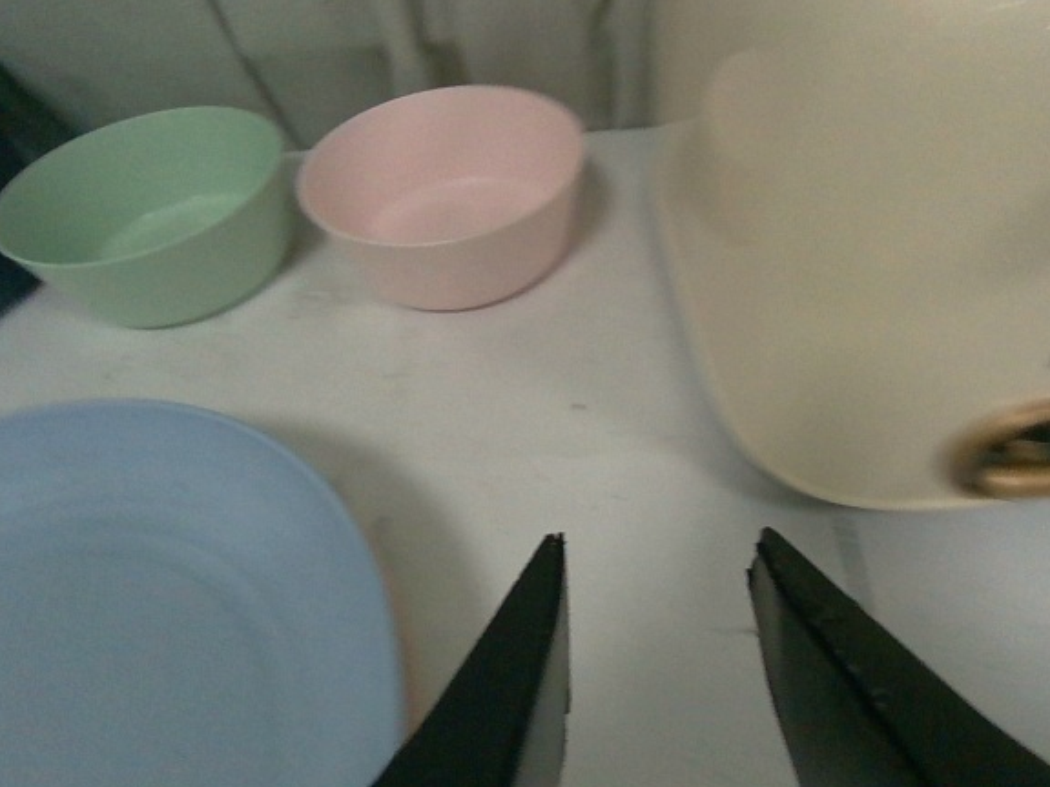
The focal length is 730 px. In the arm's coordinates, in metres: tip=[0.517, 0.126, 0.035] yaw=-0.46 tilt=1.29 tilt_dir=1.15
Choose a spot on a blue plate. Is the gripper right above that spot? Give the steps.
Blue plate: pixel (194, 647)
Where the gripper would land: (655, 775)
Error right in the image ≈ -0.134 m
Error up in the image ≈ 0.038 m
Image right, in the arm's axes = (cos(yaw), sin(yaw)) = (cos(-0.46), sin(-0.46)) = (0.896, -0.444)
Image up, in the arm's axes = (-sin(yaw), cos(yaw)) = (0.444, 0.896)
Move = error right × image right + error up × image up = -0.134 × (0.896, -0.444) + 0.038 × (0.444, 0.896) = (-0.103, 0.094) m
Goal = tip + move = (0.517, 0.126) + (-0.103, 0.094) = (0.414, 0.220) m
Length of the move = √((-0.103)² + 0.094²) = 0.139 m
Lined up (within 0.02 m)? 0.139 ≥ 0.02, so no
